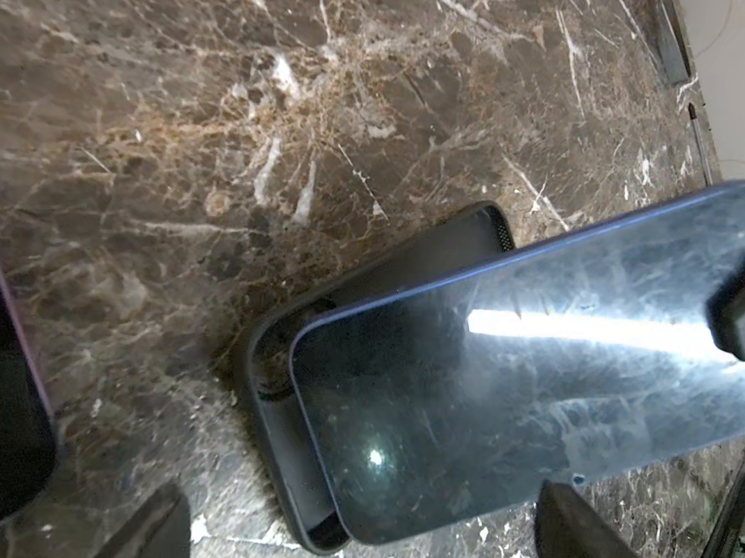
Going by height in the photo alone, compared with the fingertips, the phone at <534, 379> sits higher.
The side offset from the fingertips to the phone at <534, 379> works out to 2 inches to the right.
